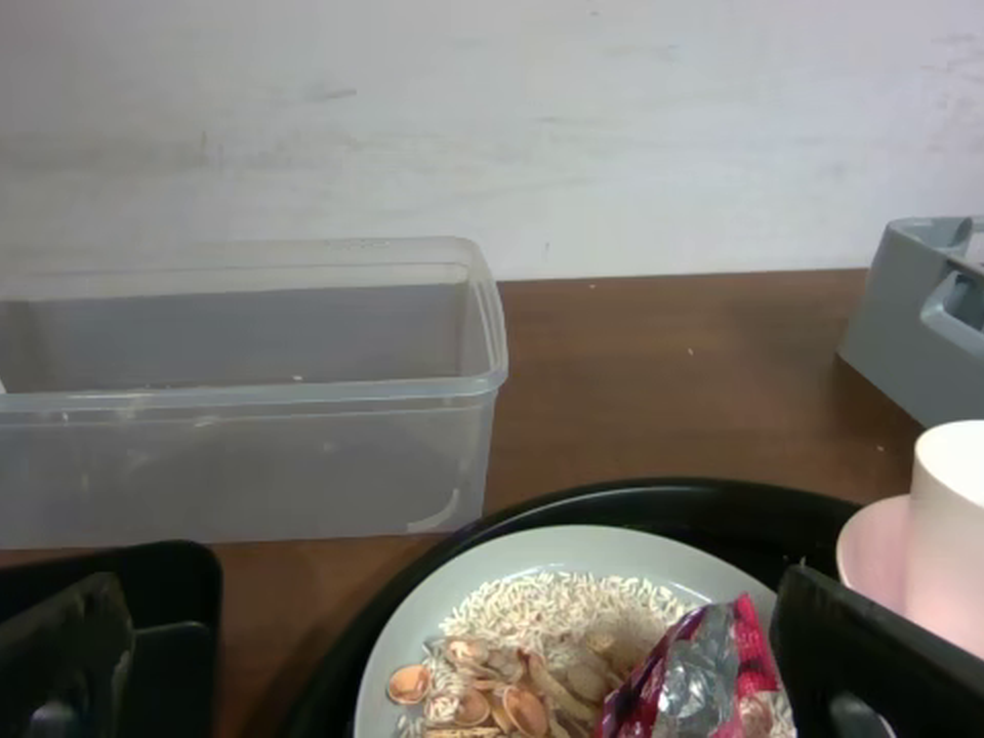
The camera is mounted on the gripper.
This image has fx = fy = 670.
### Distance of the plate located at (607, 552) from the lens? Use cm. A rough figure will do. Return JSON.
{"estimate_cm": 31}

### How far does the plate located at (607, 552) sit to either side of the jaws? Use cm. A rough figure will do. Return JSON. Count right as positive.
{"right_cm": 7}

